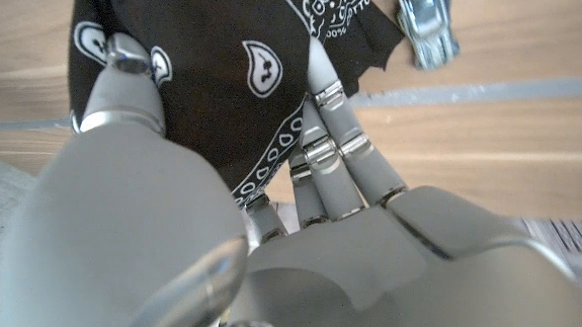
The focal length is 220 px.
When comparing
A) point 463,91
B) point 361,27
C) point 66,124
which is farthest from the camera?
point 66,124

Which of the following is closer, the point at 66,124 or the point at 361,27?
the point at 361,27

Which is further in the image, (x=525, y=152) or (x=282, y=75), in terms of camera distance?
(x=525, y=152)

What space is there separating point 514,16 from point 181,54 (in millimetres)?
230

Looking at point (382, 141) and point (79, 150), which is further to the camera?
point (382, 141)

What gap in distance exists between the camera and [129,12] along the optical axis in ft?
0.237

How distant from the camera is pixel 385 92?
0.770 ft

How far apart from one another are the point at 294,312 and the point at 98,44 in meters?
0.097

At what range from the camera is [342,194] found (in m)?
0.093

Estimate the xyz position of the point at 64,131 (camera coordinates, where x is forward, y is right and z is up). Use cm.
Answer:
(39.7, -41.1, 5.4)

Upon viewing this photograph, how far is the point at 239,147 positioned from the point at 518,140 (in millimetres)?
320

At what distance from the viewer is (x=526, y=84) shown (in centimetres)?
20.8

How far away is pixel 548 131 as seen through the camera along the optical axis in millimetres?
242

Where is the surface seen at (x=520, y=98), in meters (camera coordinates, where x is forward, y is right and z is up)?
(0.219, 0.214, 0.055)

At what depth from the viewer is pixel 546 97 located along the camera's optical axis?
214 mm

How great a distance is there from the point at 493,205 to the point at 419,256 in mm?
418

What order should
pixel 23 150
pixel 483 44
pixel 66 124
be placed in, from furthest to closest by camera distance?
pixel 23 150 > pixel 66 124 > pixel 483 44

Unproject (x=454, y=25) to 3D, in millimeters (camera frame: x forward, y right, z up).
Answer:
(181, 126, 98)

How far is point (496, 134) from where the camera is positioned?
255mm

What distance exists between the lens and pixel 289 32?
86mm

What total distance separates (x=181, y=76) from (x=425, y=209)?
85 millimetres

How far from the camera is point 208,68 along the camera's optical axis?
0.076 m

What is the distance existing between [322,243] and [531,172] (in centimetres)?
37.2
